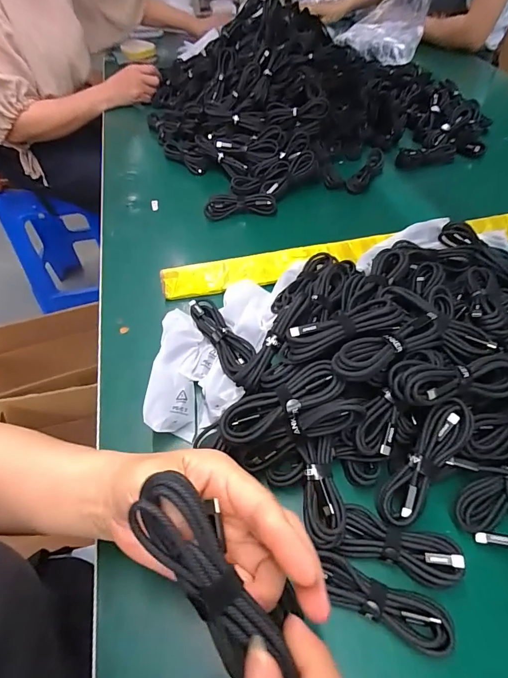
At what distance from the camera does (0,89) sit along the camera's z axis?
0.750 meters

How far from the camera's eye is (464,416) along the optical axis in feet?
1.015

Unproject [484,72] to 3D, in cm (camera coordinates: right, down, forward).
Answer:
(66.4, -76.5, 106.9)

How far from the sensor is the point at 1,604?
21.4 centimetres

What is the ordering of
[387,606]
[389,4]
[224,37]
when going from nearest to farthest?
[387,606], [224,37], [389,4]

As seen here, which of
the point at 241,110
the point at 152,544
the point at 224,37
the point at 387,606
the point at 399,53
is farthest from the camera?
the point at 399,53

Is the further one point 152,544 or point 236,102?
point 236,102

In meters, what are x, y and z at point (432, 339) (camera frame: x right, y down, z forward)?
(0.154, 0.000, 0.324)

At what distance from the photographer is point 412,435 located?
33.2 cm

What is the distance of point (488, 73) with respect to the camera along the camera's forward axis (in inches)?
42.19

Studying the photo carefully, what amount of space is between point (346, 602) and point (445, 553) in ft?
0.271

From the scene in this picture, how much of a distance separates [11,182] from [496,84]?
1.405 m

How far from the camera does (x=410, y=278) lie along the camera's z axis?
1.405ft

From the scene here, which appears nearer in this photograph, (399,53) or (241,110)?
(241,110)

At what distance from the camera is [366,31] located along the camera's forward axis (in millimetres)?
1010

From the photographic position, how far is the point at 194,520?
0.569ft

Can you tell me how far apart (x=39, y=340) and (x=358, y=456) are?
974 millimetres

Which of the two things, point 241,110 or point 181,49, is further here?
point 181,49

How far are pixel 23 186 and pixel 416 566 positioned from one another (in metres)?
1.208

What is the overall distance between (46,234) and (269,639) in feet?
5.627

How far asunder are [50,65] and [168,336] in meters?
0.801

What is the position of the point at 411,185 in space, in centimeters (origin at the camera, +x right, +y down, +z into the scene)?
(28.7, -27.9, 68.2)

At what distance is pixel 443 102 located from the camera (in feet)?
2.424
